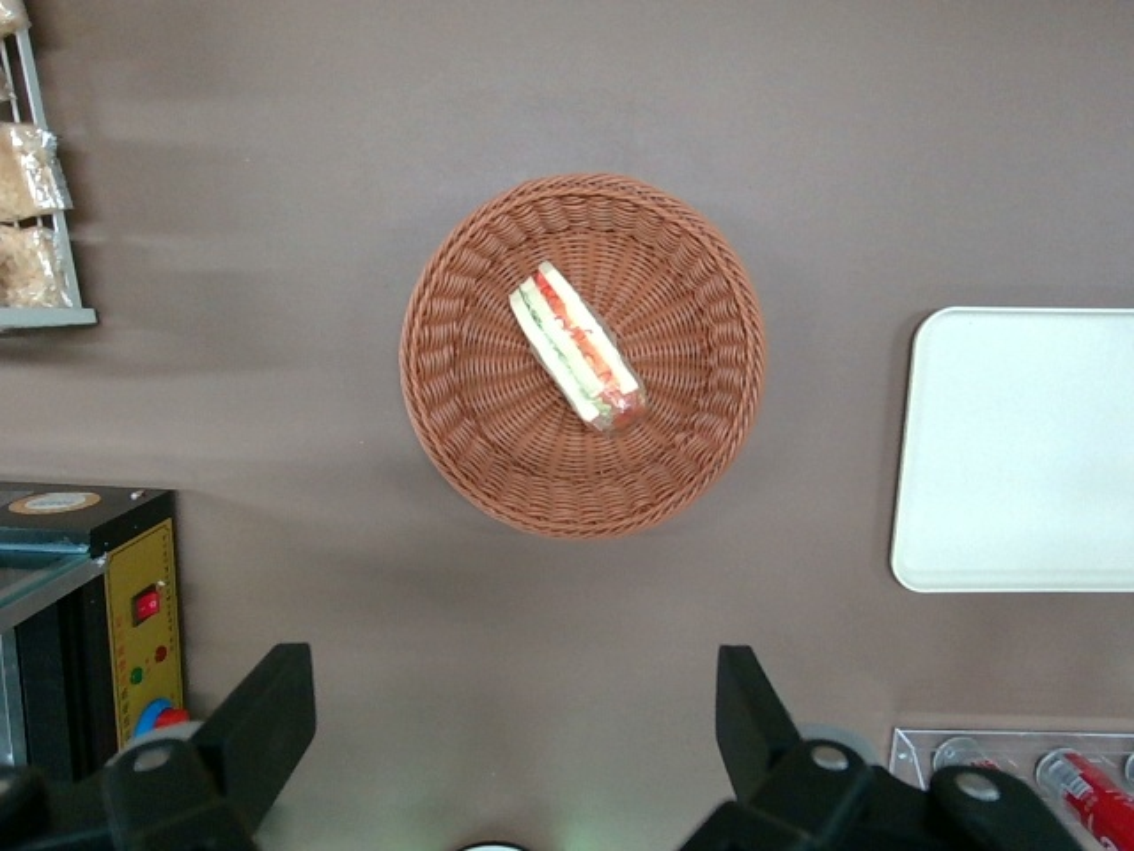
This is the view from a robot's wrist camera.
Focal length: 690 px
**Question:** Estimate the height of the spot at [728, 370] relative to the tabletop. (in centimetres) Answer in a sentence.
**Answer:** Its height is 3.6 centimetres.

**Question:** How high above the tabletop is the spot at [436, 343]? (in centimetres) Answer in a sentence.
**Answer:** It's 3.4 centimetres up.

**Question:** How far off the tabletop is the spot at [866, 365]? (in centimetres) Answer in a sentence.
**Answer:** It's 0.0 centimetres up.

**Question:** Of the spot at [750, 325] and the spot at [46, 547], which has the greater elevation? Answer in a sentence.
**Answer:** It's the spot at [46, 547].

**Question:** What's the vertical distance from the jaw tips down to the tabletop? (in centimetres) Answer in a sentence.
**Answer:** The drop is 46.0 centimetres.

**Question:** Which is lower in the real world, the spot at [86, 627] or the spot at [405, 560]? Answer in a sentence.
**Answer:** It's the spot at [405, 560].

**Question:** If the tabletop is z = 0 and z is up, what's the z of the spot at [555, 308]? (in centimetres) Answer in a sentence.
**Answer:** It's 7.3 centimetres up.

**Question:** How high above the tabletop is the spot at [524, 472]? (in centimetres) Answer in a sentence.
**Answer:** It's 1.6 centimetres up.

